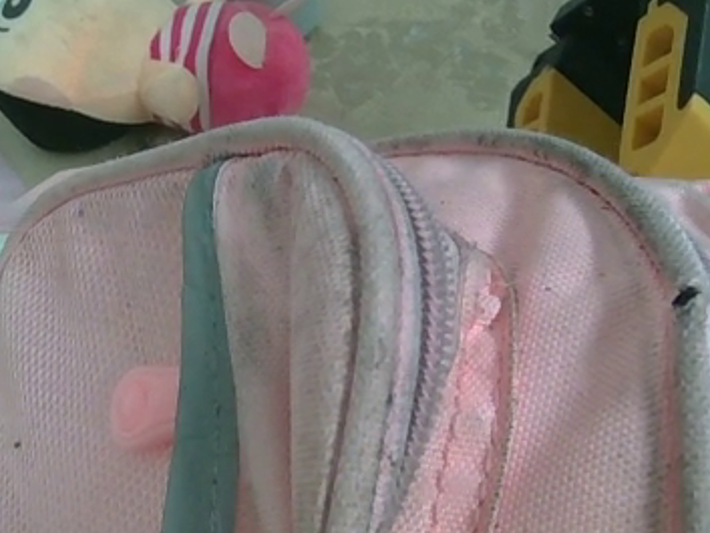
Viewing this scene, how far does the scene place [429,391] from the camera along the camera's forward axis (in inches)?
3.91

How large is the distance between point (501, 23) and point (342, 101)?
14.3cm

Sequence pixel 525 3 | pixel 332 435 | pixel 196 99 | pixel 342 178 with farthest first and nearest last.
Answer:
pixel 525 3
pixel 196 99
pixel 342 178
pixel 332 435

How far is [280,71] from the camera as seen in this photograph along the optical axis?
1.458 feet

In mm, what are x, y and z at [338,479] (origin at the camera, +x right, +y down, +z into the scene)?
(-2, 23, 85)

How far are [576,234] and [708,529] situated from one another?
2.02 inches

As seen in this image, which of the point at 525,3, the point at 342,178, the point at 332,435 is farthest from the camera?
the point at 525,3

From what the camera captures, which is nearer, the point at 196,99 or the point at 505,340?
the point at 505,340

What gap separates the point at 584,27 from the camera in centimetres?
24.3

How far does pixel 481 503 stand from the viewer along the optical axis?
115mm

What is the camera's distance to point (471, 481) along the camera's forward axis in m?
0.116

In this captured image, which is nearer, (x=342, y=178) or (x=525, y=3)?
(x=342, y=178)

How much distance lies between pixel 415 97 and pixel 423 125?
0.094 ft

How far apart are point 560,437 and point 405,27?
0.495 metres

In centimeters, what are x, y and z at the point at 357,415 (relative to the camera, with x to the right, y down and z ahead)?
(0.0, 1.7, 8.8)

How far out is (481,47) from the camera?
1.840 ft

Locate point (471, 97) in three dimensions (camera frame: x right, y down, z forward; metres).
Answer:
(0.075, -0.108, 0.527)

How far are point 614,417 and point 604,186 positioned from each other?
0.039 m

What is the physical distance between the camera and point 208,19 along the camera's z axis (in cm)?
44.1

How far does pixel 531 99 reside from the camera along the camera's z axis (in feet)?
0.829

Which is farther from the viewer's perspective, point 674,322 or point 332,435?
point 674,322

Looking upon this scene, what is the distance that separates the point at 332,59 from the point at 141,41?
152 millimetres

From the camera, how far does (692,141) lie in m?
0.197
